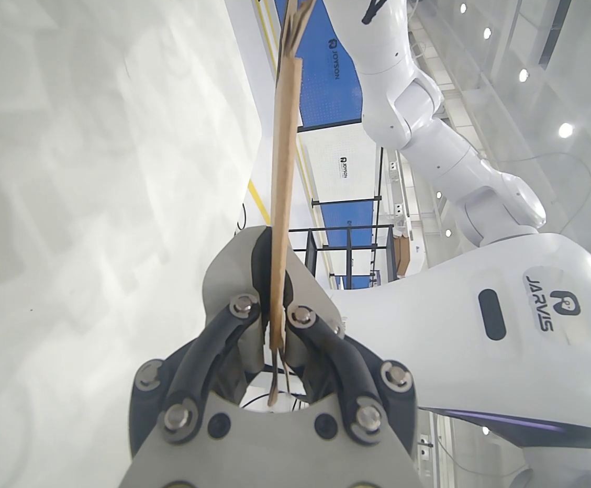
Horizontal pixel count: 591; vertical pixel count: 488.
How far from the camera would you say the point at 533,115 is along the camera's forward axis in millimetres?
3700

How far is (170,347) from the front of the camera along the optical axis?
294 millimetres

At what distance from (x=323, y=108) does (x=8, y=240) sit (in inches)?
131.91

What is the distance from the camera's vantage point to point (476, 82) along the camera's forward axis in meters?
4.683

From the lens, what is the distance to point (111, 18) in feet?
0.711

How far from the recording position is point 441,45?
5080 millimetres

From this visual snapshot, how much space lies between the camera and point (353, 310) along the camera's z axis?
455 millimetres

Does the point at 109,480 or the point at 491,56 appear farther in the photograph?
the point at 491,56

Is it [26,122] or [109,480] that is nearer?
[26,122]

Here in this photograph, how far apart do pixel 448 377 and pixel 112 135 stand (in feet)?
1.640

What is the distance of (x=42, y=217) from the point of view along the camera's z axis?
16.3 cm

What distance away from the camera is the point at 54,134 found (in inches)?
6.74

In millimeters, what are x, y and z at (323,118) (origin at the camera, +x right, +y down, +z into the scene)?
(341, -1545, 3125)

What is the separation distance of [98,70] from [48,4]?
0.057 m

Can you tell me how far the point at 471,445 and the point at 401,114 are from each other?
5400mm

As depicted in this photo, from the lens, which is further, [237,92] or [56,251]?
[237,92]

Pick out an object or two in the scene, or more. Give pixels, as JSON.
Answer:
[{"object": "carton", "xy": [286, 125]}]

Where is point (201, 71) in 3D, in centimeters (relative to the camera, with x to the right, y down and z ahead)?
(-14.6, -26.9, 37.5)
